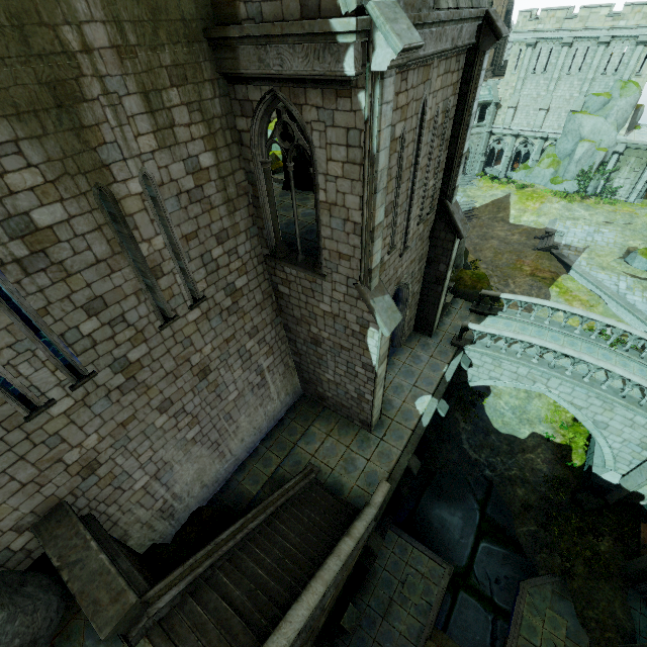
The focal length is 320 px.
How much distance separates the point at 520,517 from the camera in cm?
1678

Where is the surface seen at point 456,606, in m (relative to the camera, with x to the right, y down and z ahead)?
(5.94, 12.63, 14.46)

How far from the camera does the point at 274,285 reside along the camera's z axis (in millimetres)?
11445

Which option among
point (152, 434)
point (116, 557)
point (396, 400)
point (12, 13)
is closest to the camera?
point (12, 13)

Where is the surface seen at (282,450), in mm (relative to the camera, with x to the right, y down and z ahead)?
(-1682, 5212, 13289)

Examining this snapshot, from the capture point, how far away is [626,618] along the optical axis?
13492mm

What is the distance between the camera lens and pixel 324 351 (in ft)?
39.7

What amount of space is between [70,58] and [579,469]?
25109 millimetres

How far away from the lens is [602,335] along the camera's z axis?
1617 centimetres

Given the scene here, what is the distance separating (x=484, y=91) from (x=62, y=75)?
48244 millimetres

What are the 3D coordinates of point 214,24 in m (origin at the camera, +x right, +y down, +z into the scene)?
(-2.31, -6.36, 6.89)

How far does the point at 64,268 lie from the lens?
6.27 m

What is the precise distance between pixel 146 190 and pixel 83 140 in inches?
53.0

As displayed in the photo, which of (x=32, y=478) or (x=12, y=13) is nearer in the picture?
(x=12, y=13)

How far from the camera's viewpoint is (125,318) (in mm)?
7664

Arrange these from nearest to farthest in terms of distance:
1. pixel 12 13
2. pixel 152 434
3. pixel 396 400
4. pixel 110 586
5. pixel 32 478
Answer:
pixel 12 13, pixel 110 586, pixel 32 478, pixel 152 434, pixel 396 400

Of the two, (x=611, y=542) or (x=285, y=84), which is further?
(x=611, y=542)

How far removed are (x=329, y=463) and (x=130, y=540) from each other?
6.84 metres

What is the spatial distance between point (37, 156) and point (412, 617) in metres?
19.8

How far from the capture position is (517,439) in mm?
19547

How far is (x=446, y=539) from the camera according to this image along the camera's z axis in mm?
16297

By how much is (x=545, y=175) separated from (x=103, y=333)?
49.2m
